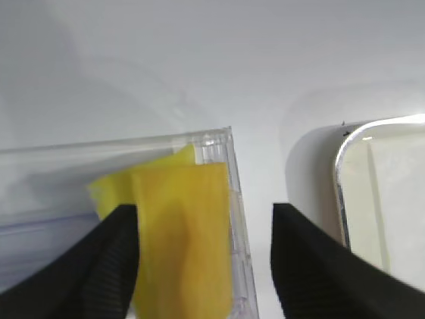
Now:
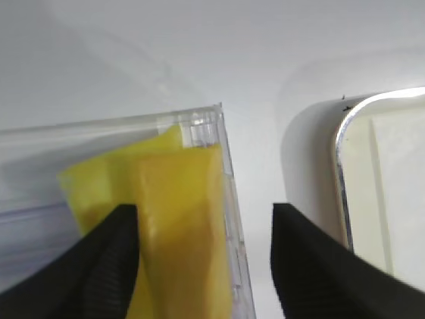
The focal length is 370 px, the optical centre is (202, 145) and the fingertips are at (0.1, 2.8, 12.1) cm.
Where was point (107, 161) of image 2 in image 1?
[129, 174]
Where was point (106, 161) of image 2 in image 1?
[128, 175]
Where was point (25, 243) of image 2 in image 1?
[49, 250]
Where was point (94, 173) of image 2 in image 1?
[117, 185]
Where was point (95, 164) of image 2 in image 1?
[117, 177]
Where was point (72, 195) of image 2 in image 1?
[99, 207]
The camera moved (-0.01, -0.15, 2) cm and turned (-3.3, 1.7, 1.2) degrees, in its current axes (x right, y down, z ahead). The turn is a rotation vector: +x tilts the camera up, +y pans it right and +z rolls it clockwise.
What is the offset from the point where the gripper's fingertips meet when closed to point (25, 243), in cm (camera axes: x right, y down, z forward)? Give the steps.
In image 1: (49, 250)
Lens distortion: small
With the camera's turn undone = (49, 250) rotated by (3.3, -1.7, -1.2) degrees = (40, 232)
Parallax in x = 40 - 25 = 15 px
Pixels from centre = 40 - 202 = -162 px
Depth = (focal length × move right - pixels from centre × move ahead) / parallax = (370 × (-0.01) - (-162) × 2) / 15 = (-3.7 - (-324)) / 15 = 320.3 / 15 = 21.4 cm
Right of the camera = (x - centre x) × depth / focal length = (25 - 202) × 21.4 / 370 = -10.2 cm
Down from the camera = (y - centre y) × depth / focal length = (243 - 145) × 21.4 / 370 = 5.7 cm
From the fingertips = (right, down, depth) - fingertips = (-10.2, 5.7, 21.4) - (0.1, 2.8, 12.1) = (-10.3, 2.9, 9.3) cm
Between the fingers? no
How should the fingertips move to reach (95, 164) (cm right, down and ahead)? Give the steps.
In image 1: (117, 177)
Lens distortion: small, but there's too little parallax to triangulate reliably
Depth ≈ 13.0 cm
Right of the camera = (x - centre x) × depth / focal length = (95 - 202) × 13.0 / 370 = -3.8 cm
Down from the camera = (y - centre y) × depth / focal length = (164 - 145) × 13.0 / 370 = 0.7 cm
From the fingertips = (right, down, depth) - fingertips = (-3.8, 0.7, 13.0) - (0.1, 2.8, 12.1) = (-3.9, -2.1, 0.9) cm
Between the fingers? no
